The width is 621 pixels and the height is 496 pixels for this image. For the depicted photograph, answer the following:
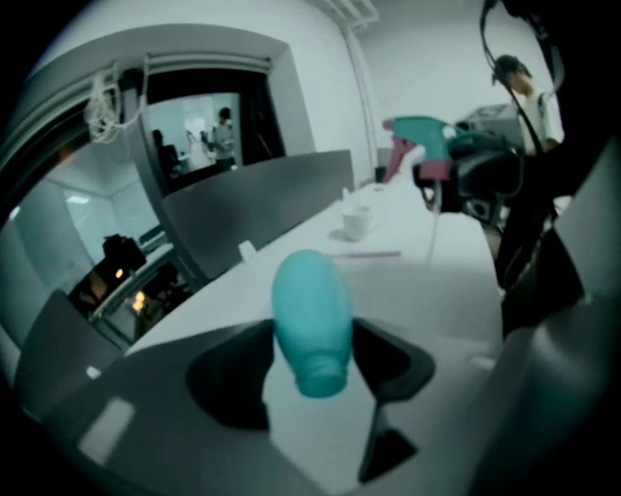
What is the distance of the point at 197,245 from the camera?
300 mm

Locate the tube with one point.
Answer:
(437, 201)

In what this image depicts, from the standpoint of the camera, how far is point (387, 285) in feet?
0.79

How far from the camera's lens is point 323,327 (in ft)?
0.24

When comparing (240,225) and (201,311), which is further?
(240,225)

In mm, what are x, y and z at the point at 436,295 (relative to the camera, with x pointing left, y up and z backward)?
(-203, -76, -192)

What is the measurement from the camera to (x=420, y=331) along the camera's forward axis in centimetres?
15.8

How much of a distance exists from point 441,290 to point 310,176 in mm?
519

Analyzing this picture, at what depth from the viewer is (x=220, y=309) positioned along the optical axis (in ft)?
0.90

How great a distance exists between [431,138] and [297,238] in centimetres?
40.5

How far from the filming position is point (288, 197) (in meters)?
0.47

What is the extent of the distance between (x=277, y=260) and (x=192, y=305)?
0.829 ft

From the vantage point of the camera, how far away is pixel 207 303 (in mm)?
294

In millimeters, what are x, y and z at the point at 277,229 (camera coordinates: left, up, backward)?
(113, 66, -462)

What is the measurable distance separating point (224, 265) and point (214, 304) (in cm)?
11.3

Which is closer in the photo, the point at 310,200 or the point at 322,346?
the point at 322,346

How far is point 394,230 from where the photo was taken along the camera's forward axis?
38.3 cm

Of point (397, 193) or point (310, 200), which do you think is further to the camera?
point (397, 193)
